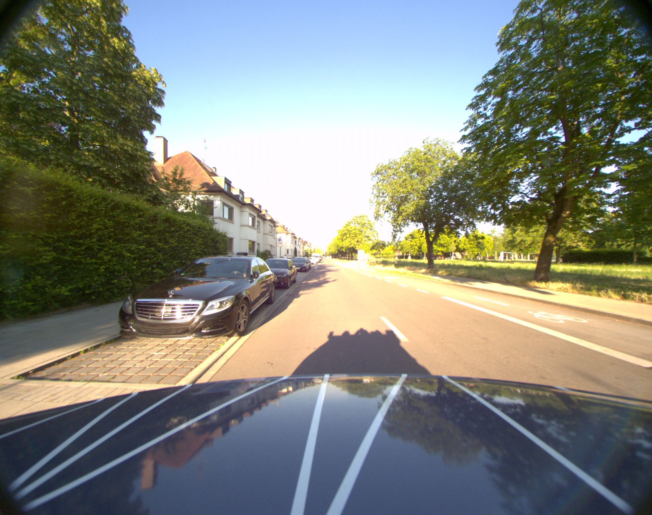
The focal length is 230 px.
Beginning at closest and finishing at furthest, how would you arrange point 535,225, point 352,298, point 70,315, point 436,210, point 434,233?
point 70,315 → point 352,298 → point 535,225 → point 436,210 → point 434,233

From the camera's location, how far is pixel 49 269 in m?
4.84

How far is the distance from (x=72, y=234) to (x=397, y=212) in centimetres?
1847

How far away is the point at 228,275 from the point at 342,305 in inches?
145

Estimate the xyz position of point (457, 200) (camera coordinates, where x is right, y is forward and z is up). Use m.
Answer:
(9.51, 16.77, 4.34)

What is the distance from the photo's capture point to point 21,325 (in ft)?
15.0

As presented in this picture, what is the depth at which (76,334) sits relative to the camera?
4.41m

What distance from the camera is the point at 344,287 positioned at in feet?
39.1

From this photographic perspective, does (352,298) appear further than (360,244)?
No

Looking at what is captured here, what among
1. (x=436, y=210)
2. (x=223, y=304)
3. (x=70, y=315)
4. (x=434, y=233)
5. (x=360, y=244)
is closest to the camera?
(x=223, y=304)

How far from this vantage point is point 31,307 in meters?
4.57

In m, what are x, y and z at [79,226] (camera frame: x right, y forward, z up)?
(-5.69, 5.25, 0.77)

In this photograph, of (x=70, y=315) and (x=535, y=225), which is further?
(x=535, y=225)

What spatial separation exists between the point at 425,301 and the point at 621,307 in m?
4.86

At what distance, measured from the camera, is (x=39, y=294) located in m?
4.76

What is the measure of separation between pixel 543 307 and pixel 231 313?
821 centimetres

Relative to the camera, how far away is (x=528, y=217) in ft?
34.0

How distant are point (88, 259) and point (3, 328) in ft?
5.97

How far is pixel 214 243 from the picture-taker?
38.8 ft

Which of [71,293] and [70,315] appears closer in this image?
[71,293]

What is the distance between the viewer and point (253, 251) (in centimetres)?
2744

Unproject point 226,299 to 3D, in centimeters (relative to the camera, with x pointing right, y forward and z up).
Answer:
(-172, 390, -68)

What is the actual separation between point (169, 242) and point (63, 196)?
11.6 ft
